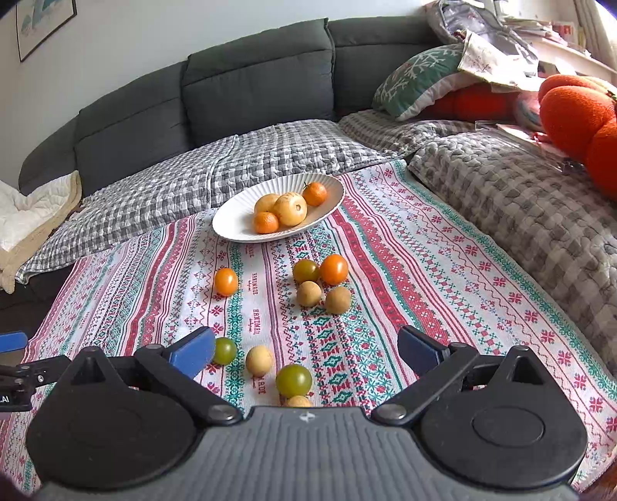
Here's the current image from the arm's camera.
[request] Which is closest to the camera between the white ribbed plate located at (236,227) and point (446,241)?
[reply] Point (446,241)
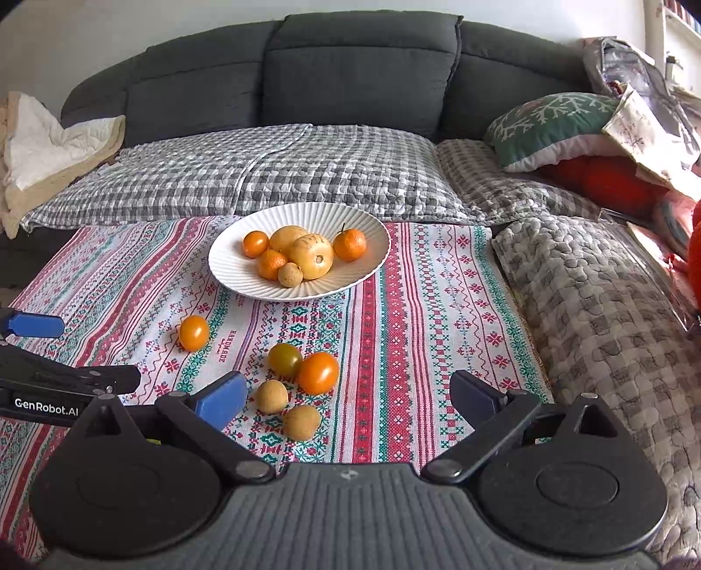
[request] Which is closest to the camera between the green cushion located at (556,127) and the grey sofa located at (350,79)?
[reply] The green cushion
